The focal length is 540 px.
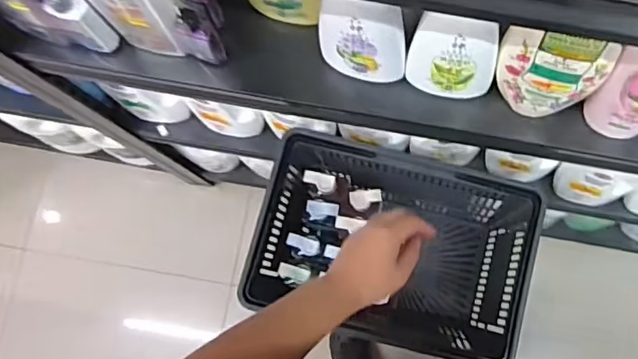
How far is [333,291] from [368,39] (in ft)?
0.954

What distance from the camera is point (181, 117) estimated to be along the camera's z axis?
1114 millimetres

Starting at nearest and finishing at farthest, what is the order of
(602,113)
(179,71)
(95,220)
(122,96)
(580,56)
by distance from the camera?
(580,56)
(602,113)
(179,71)
(122,96)
(95,220)

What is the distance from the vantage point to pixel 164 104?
107.5cm

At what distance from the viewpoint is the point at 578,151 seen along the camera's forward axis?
0.742 metres

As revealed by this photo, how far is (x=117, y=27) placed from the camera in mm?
752

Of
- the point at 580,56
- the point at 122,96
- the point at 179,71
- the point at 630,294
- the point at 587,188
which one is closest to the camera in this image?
the point at 580,56

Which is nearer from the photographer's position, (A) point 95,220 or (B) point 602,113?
(B) point 602,113

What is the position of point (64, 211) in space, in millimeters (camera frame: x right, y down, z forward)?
(-773, 105, 1813)

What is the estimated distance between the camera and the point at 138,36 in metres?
0.763

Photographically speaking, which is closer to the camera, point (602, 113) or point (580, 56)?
point (580, 56)

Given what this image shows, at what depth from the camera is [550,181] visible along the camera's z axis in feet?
3.322

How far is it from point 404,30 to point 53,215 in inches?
58.52

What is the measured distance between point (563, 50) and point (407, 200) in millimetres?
647

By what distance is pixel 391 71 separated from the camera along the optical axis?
700mm

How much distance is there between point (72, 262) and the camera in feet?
5.807

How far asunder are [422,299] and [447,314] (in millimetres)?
61

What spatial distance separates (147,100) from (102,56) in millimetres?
251

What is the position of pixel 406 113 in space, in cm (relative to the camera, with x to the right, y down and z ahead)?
(13.2, -9.6, 78.7)

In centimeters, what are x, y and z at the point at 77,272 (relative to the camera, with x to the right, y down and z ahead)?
(-72.7, 29.4, 177.6)

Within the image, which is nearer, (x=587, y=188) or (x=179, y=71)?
(x=179, y=71)

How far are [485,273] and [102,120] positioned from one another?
0.820m

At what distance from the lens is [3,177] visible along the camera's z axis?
185.7 cm
